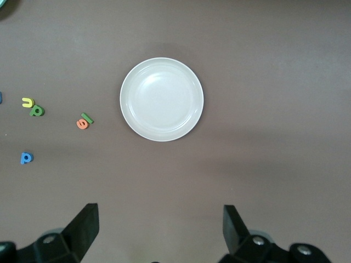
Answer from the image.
Looking down the gripper's axis, the fingertips are behind the beige plate seen at 161,99 by 14.7 inches.
In the left-right direction, the beige plate seen at 161,99 is displaced from the claw by 0.9 inches left.
